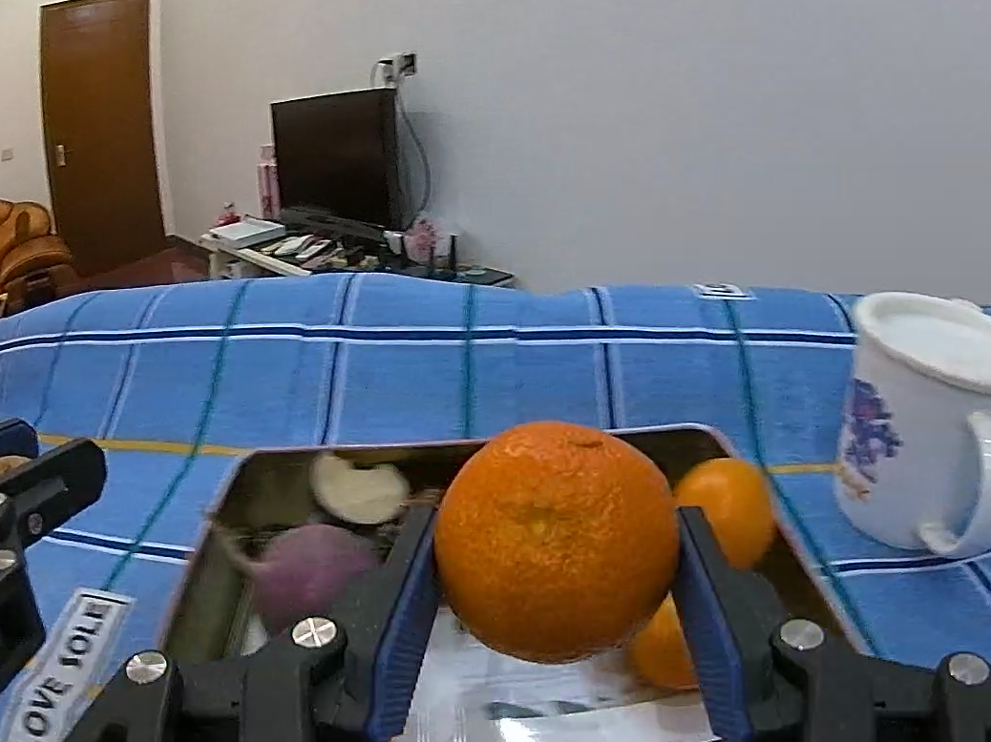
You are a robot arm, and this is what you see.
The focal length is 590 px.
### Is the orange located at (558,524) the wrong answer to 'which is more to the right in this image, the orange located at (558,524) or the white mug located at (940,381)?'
yes

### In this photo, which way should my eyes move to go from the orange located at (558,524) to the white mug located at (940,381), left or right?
right

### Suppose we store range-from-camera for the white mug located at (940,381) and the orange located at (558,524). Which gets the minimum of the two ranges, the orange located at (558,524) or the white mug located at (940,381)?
the orange

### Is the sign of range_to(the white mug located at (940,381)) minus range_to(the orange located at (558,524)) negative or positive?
positive

